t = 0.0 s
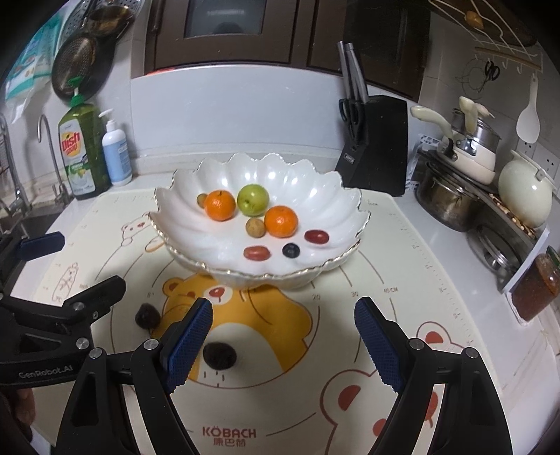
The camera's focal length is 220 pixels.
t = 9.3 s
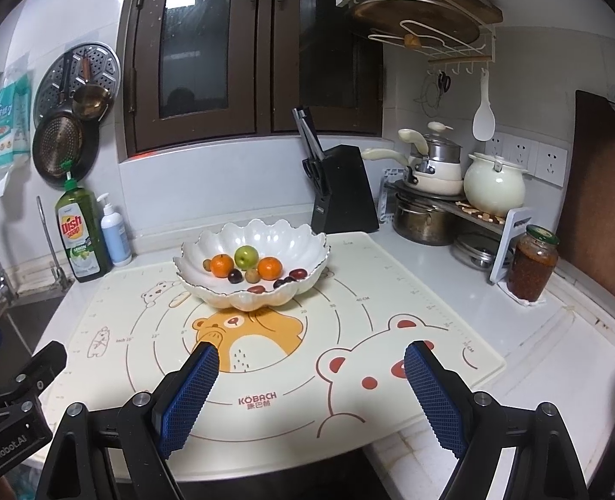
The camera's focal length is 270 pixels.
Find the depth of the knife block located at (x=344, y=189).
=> About 62.4 cm.
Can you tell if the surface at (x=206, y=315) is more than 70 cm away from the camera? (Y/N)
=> N.
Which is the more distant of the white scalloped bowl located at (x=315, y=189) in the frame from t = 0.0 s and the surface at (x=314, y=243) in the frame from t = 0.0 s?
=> The white scalloped bowl located at (x=315, y=189) in the frame from t = 0.0 s.
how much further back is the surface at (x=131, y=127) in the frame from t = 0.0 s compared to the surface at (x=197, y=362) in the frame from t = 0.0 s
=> About 20.0 cm.
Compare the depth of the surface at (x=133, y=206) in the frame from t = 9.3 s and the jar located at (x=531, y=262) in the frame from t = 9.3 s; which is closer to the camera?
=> The jar located at (x=531, y=262) in the frame from t = 9.3 s.
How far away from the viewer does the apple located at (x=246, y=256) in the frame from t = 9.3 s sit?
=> About 49.3 cm.
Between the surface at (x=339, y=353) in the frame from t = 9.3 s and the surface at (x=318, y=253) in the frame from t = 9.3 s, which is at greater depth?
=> The surface at (x=318, y=253) in the frame from t = 9.3 s.
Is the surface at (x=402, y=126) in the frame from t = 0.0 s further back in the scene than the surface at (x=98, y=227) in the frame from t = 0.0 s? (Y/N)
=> Y.
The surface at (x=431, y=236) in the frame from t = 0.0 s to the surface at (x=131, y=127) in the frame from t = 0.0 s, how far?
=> About 71.8 cm.
